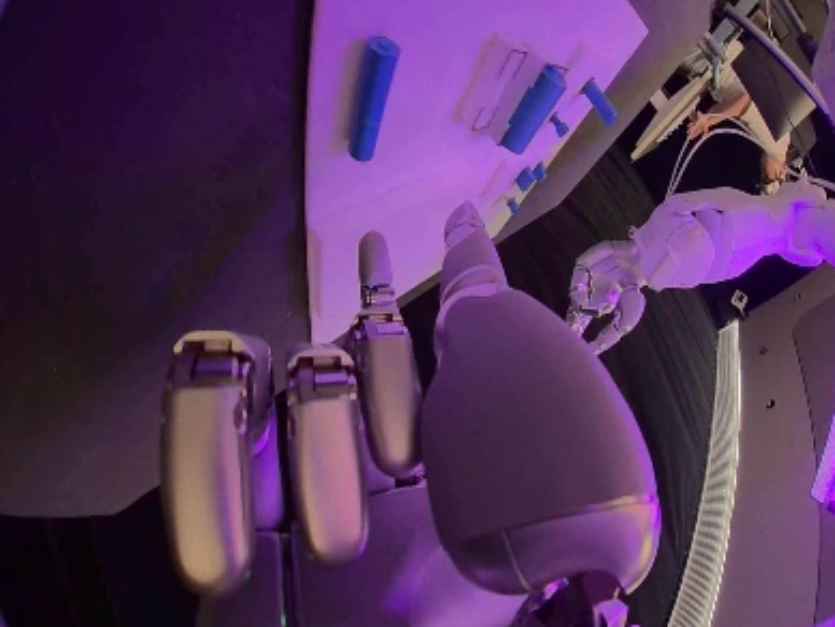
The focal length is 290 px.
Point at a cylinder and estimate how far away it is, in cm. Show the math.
Pixel: (372, 93)
Edge pixels: (360, 159), (384, 37)
Size in the image = sqrt((384 - 360)^2 + (159 - 37)^2) = 124 px
Actual size: about 4.8 cm
Depth = focal length * actual size / size in the image = 290 * 4.8 / 124 = 11.2 cm
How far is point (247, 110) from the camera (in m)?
0.090
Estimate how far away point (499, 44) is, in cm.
14.1
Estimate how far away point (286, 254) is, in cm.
17.8
